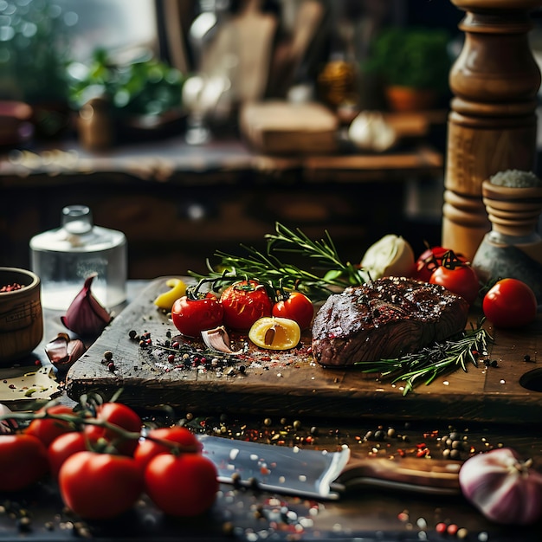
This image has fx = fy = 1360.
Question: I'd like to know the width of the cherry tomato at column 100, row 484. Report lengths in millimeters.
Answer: Just about 48 mm.

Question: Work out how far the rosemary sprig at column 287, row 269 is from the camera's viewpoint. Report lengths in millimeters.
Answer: It's roughly 1021 mm from the lens.

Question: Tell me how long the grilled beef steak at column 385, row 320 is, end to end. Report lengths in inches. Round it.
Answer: Maybe 4 in.

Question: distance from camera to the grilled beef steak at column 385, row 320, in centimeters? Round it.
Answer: Close to 91 cm.

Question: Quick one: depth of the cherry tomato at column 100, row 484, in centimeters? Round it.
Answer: I'd say 77 cm.

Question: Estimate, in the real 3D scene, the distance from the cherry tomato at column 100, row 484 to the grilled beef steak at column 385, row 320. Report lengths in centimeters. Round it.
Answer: That's roughly 24 cm.

